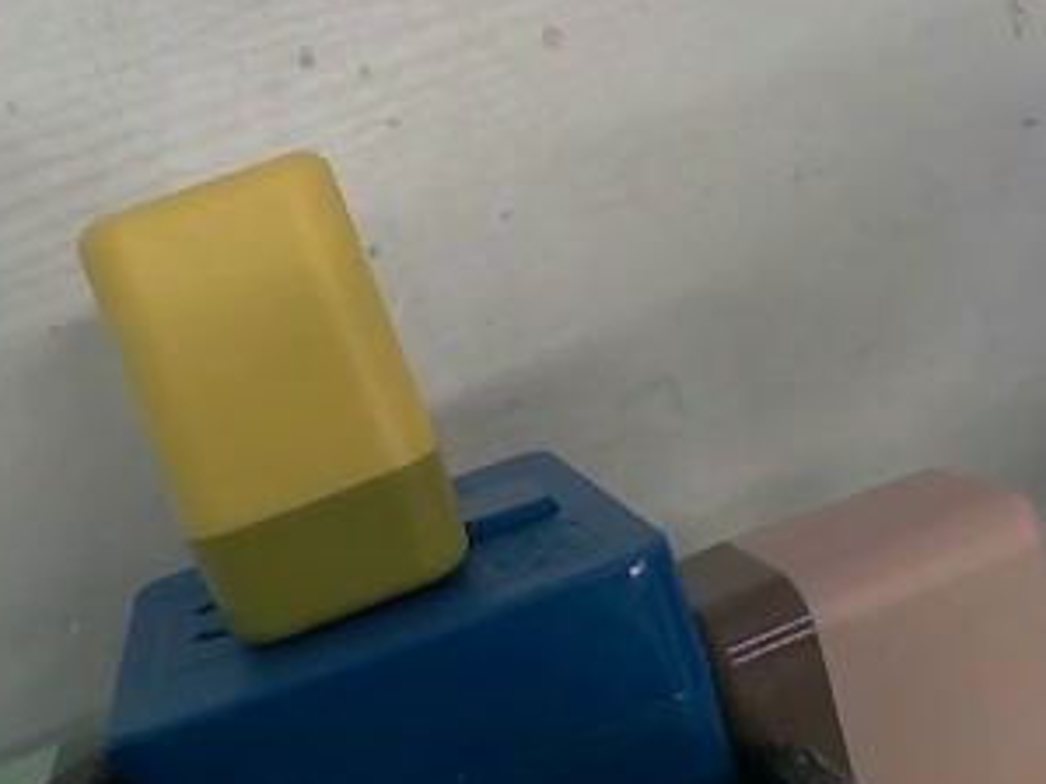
Q: Suppose the lens faces south horizontally: is the yellow block located at (239, 295) more to the east or west of the image centre?
1: east
2: west
A: 1
Q: If the photo were rotated 360 degrees, which side would the yellow block located at (239, 295) end up on, left or right?
1: left
2: right
A: 1
